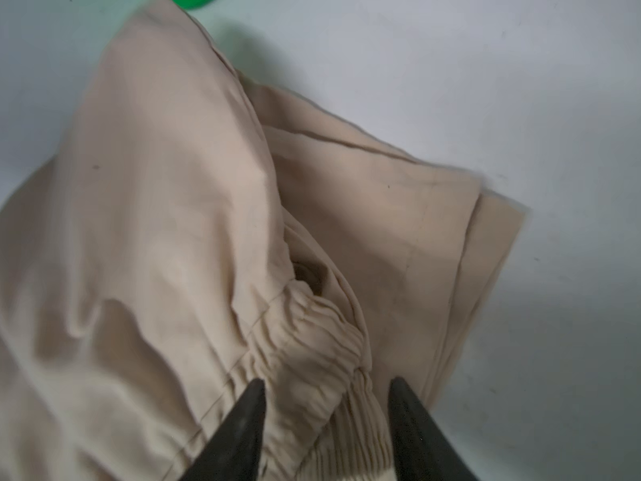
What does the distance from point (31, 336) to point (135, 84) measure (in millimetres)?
122

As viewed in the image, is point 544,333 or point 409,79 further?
point 409,79

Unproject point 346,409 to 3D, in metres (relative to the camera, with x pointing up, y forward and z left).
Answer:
(-0.061, 0.105, -0.010)

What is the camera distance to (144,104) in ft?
0.471

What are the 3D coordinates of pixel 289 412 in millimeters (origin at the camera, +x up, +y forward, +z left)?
(-59, 101, 11)

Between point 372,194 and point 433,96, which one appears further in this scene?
point 433,96

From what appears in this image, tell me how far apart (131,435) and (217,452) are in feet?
0.256

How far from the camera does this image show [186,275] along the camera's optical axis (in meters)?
0.122

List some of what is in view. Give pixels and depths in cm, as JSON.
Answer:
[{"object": "gathered waistband", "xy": [319, 333], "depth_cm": 10.5}]

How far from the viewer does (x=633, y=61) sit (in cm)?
16.8

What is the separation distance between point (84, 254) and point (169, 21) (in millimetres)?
122

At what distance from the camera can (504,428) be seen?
13.5cm

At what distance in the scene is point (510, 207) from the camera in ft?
0.512

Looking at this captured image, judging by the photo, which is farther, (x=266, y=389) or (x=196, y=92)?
(x=196, y=92)

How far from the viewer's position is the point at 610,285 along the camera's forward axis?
0.140m

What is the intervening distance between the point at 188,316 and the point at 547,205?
0.202m

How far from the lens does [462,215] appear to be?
0.153m

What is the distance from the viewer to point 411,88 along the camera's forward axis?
0.620 feet
